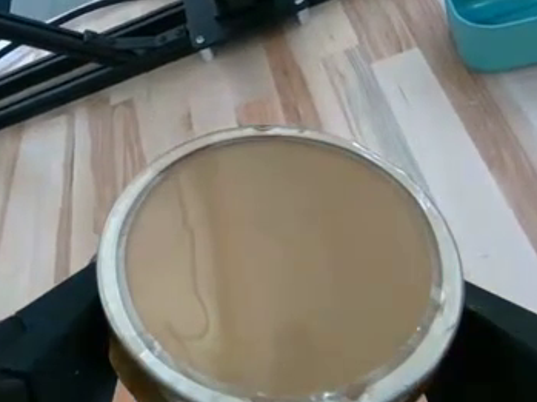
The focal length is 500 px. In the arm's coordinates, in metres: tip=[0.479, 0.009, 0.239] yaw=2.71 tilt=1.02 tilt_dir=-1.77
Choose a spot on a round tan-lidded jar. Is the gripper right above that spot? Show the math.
Round tan-lidded jar: at (276, 291)
Spot straight below the gripper: (269, 278)
Gap right in the image ≈ 0.007 m
Gap up in the image ≈ -0.015 m
Image right, in the arm's axes = (cos(yaw), sin(yaw)) = (cos(2.71), sin(2.71)) = (-0.908, 0.418)
Image up, in the arm's axes = (-sin(yaw), cos(yaw)) = (-0.418, -0.908)
Move = gap right × image right + gap up × image up = 0.007 × (-0.908, 0.418) + (-0.015) × (-0.418, -0.908) = (0.000, 0.017) m
New position = tip + move = (0.479, 0.009) + (0.000, 0.017) = (0.479, 0.026) m
Length of the move = √(0.000² + 0.017²) = 0.017 m
Lined up (within 0.02 m)? 0.017 < 0.02, so yes
